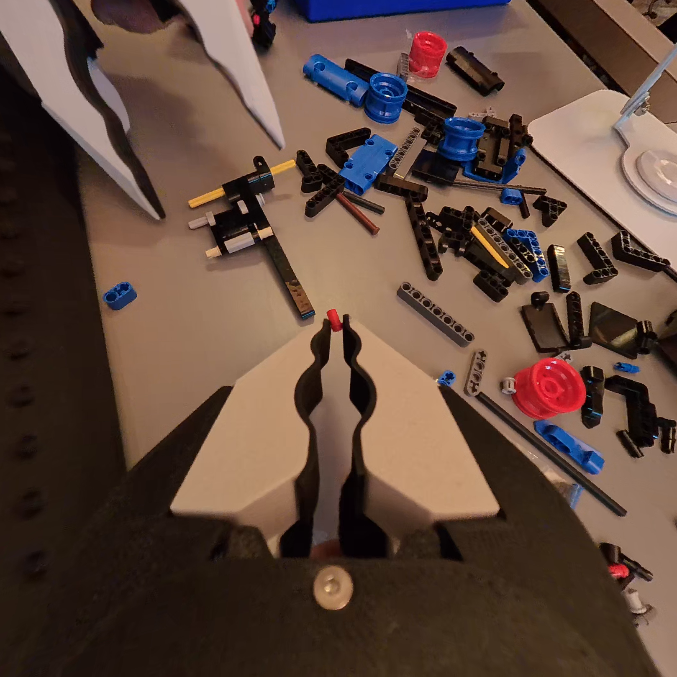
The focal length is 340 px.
point (533, 147) depth (from camera): 0.31 meters.
farther-by point (242, 112) vs point (141, 186): 0.08 meters.
deeper of point (485, 510) and point (636, 159): Point (636, 159).
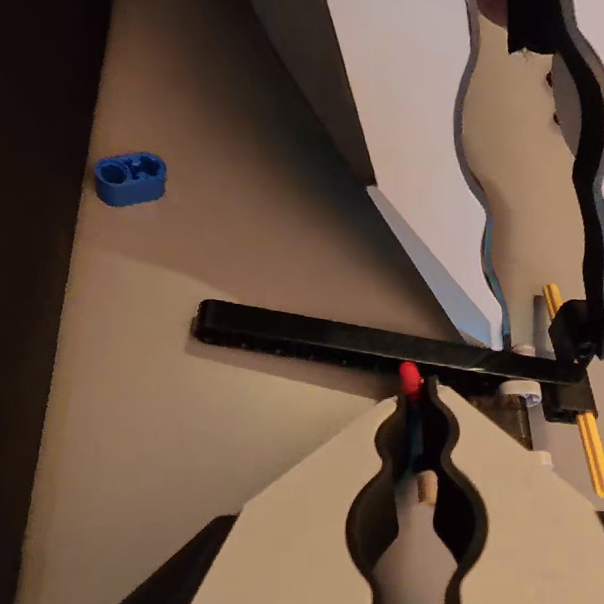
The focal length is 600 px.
the small red pin seen at (408, 375) depth (from camera): 0.15 meters.
deeper of point (40, 397) and point (73, 25): Point (73, 25).
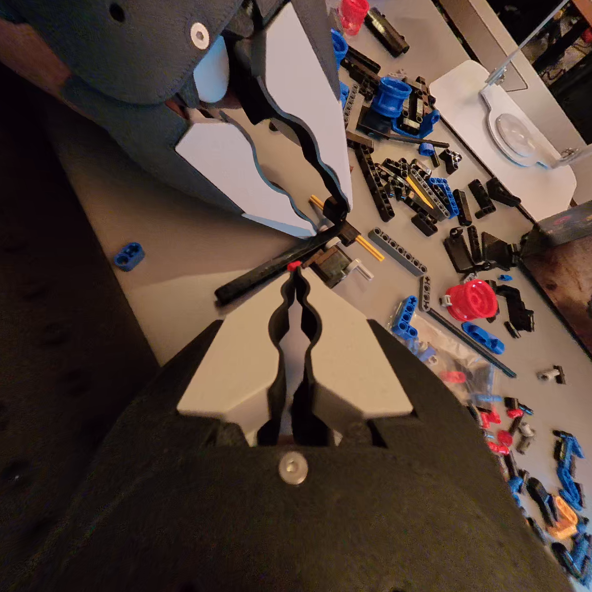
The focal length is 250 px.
point (364, 39) depth (from camera): 0.27 meters.
deeper of point (333, 299) and point (314, 391): Point (333, 299).
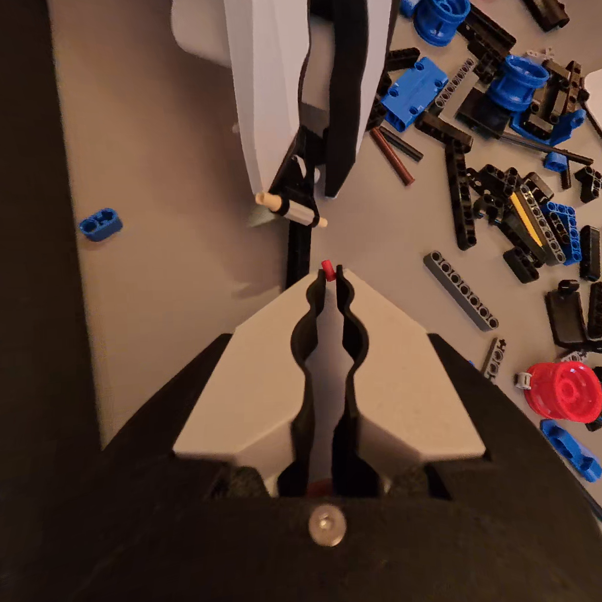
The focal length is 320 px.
the blue panel seen at (414, 94) depth (from camera): 0.19 meters.
deeper of point (402, 346) and the grey beam seen at (461, 291): The grey beam seen at (461, 291).
